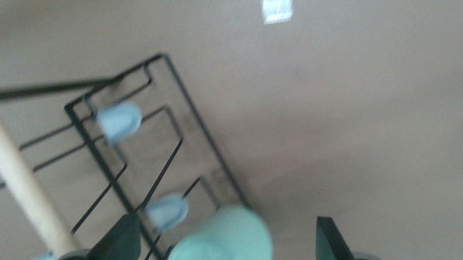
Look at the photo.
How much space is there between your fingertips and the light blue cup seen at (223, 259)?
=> Roughly 6.3 centimetres.
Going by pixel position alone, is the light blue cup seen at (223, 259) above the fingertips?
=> No.
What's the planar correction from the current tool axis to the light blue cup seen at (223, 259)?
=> Left: 0.8 centimetres and down: 4.8 centimetres.
